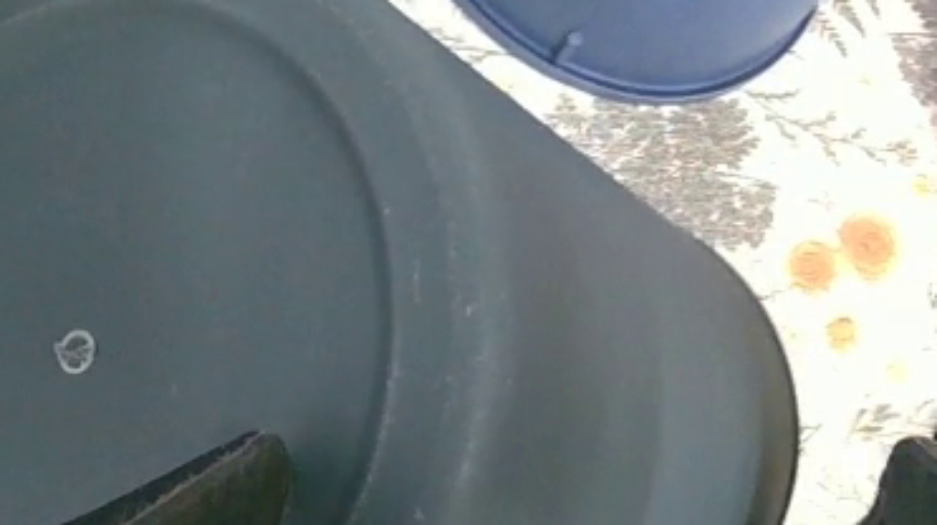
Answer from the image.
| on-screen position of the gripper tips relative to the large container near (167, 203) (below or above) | below |
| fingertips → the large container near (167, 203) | 78 mm |
